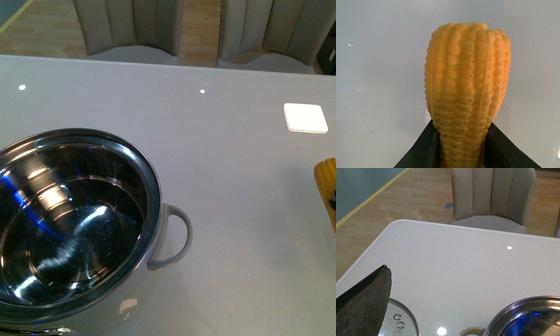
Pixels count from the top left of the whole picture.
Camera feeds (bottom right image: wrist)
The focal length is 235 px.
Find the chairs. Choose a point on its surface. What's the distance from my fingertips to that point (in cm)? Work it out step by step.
Where the fingertips would meet: at (485, 275), depth: about 10.2 cm
Chairs: at (492, 182), depth: about 143.8 cm
Ahead = object depth - fingertip depth = 143.8 - 10.2 = 133.6 cm
Right of the fingertips: about 15.8 cm
Down from the fingertips: about -29.3 cm
Total distance = sqrt(ahead^2 + right^2 + down^2) = sqrt(133.6^2 + 15.8^2 + (-29.3)^2) = 137.7 cm
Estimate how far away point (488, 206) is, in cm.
151.2
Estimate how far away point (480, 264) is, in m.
0.670
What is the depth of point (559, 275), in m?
0.638
